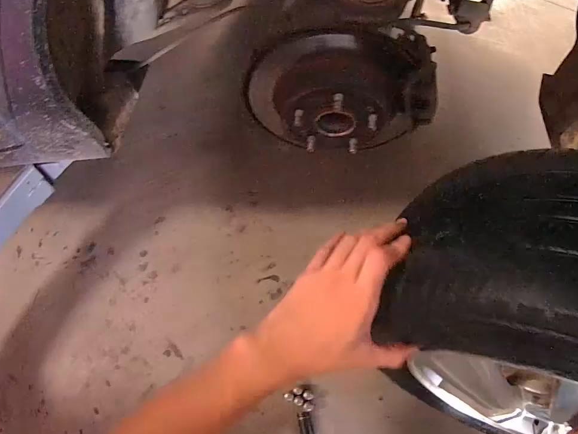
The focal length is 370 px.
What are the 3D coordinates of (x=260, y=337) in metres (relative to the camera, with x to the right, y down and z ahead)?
(-0.029, 0.106, 0.317)

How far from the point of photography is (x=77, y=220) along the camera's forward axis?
0.93 metres

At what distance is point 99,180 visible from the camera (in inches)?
38.23

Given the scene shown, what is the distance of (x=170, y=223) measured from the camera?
0.90 meters

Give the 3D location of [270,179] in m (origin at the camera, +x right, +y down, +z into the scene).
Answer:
(-0.049, -0.093, 0.941)

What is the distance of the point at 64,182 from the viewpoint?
1.00 metres

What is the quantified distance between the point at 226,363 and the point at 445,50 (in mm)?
1247

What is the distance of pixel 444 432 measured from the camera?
2.037 feet

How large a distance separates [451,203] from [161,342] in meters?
0.70

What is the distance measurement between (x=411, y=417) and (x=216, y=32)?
120.9 centimetres

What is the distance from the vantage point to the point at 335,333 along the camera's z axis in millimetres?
311

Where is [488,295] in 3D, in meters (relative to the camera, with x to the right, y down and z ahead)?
(0.137, 0.055, 0.225)

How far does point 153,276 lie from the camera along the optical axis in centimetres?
83.5

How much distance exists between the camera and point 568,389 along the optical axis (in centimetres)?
25.8

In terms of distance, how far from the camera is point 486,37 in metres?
1.17
